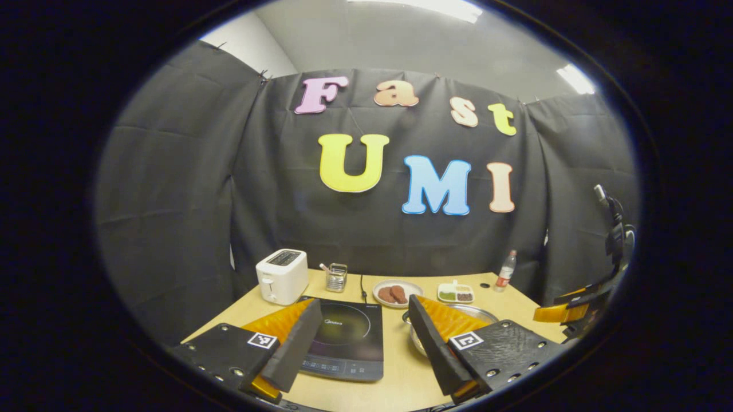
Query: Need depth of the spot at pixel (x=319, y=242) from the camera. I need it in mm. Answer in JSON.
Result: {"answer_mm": 925}
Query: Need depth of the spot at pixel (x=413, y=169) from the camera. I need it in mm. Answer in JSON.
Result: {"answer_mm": 896}
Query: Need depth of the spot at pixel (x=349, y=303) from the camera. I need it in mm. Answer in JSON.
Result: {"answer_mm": 557}
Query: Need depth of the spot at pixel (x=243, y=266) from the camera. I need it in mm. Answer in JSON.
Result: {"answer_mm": 929}
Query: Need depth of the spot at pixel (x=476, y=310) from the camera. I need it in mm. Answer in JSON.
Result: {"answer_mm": 481}
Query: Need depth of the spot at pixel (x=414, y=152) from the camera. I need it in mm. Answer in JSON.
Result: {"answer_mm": 889}
